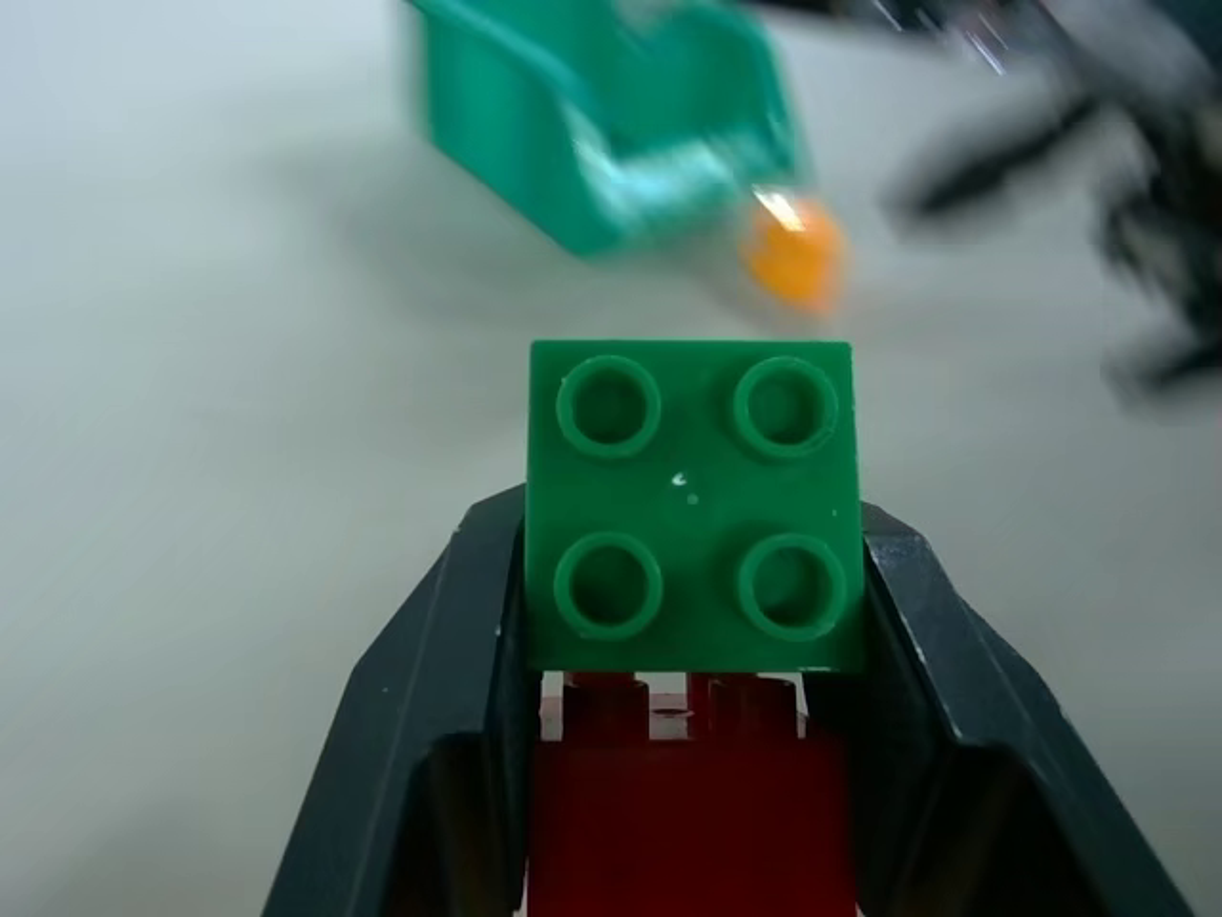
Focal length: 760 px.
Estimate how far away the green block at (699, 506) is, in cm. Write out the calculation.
Real size ≈ 3.2 cm
Opposite edges: (527, 506), (858, 506)
Apparent size = 858 - 527 = 331 px
Depth = focal length * real size / apparent size = 760 * 3.2 / 331 = 7.3 cm
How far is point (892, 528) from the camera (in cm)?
7.9
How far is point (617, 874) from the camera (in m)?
0.069
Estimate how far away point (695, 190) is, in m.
0.308
